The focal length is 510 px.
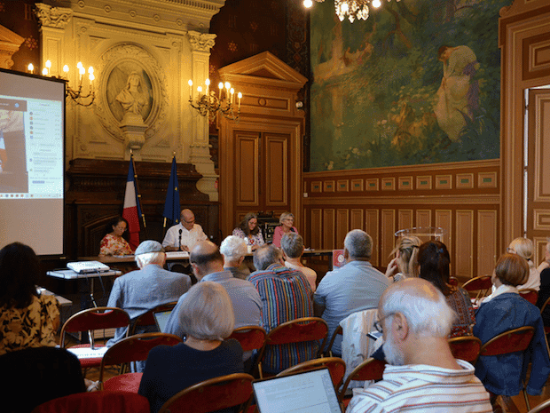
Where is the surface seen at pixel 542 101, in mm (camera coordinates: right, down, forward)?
(3962, -1551, 7542)

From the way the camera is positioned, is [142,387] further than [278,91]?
No

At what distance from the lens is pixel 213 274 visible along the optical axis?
3.34m

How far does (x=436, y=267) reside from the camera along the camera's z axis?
319cm

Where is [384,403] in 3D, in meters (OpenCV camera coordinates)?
(0.28, 0.50, 1.30)

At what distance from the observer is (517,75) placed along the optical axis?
7.74 m

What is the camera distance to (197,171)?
9.29 meters

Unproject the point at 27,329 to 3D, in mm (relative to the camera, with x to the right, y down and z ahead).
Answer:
(-1170, 582, 2395)

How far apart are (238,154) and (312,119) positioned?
2.14 m

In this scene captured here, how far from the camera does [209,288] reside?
2.19 metres

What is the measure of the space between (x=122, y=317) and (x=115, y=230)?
404 cm

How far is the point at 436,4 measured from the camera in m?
8.98

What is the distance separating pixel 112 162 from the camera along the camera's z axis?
843cm

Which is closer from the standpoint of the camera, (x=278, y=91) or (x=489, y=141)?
(x=489, y=141)

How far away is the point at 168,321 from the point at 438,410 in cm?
195

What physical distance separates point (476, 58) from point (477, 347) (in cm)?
682

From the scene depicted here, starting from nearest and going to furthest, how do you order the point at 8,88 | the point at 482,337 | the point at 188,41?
the point at 482,337, the point at 8,88, the point at 188,41

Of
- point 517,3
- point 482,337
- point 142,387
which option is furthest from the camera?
point 517,3

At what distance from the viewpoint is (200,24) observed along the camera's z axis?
31.0 feet

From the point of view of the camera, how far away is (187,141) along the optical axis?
9308 mm

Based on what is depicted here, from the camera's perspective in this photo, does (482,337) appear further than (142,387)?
Yes

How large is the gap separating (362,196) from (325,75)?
2.80m

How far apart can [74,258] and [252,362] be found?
5373 millimetres
